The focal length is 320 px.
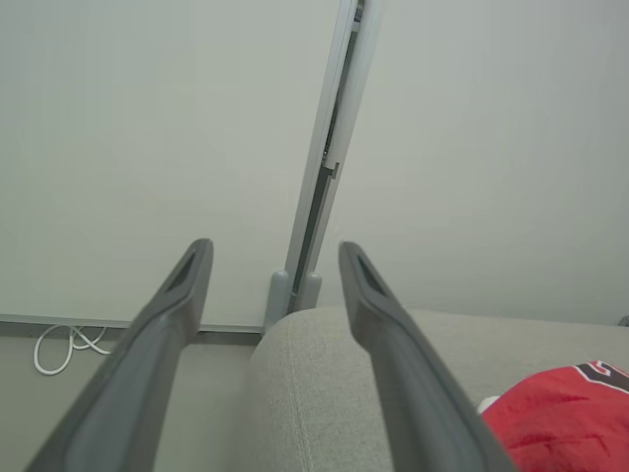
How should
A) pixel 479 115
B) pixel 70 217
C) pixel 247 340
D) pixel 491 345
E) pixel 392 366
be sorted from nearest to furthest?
pixel 392 366 < pixel 491 345 < pixel 70 217 < pixel 479 115 < pixel 247 340

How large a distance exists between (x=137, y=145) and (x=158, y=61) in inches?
5.88

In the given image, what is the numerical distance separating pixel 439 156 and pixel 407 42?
235 mm

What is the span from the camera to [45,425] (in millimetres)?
513

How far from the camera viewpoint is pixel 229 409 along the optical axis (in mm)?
650

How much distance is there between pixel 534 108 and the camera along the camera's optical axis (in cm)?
70.8

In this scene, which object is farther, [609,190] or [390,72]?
[609,190]

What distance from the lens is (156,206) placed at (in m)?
0.602

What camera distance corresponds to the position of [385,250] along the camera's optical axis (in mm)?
778

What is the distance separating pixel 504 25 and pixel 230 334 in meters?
0.911

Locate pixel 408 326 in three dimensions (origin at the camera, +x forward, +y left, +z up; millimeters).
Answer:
(75, -21, -20)

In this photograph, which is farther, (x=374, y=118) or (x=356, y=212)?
(x=356, y=212)

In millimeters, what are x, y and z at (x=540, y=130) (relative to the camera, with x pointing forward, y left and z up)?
(735, -491, 231)

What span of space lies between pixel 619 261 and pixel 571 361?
0.815 m

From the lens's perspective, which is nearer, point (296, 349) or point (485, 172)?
point (296, 349)

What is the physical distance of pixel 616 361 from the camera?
44.2cm

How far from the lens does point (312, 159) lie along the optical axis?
64.4 centimetres

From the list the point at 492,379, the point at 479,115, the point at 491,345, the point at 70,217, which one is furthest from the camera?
the point at 479,115

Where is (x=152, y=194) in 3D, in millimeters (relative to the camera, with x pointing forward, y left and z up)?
(592, 313, 81)

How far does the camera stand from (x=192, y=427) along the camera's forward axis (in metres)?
0.595

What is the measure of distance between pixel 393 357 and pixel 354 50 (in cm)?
62.8

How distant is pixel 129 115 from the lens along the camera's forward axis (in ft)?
1.724

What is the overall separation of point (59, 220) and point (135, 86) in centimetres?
30.0
